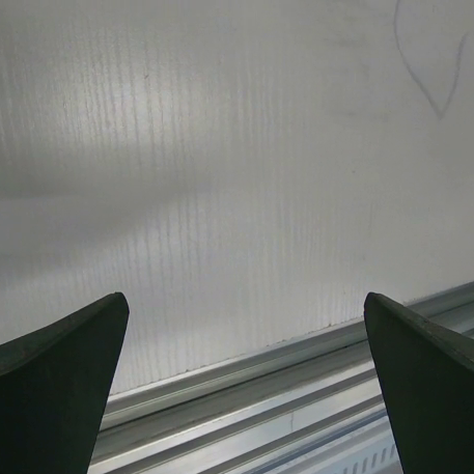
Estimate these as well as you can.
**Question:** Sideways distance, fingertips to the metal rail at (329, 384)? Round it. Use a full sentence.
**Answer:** Relative to the jaws, the side-to-side position of the metal rail at (329, 384) is 0.06 metres to the right.

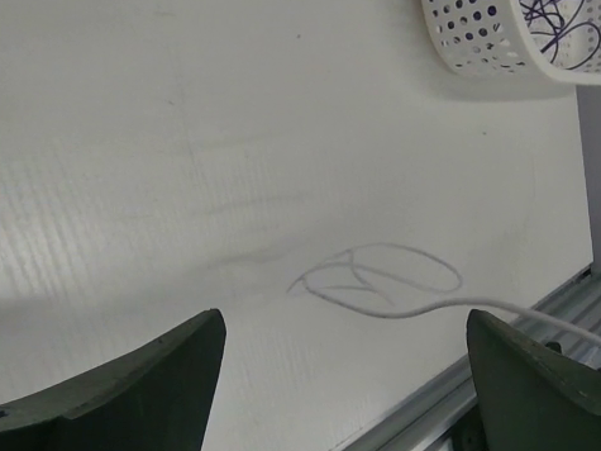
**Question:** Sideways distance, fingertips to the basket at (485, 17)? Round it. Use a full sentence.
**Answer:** Relative to the jaws, the side-to-side position of the basket at (485, 17) is 0.09 metres to the right.

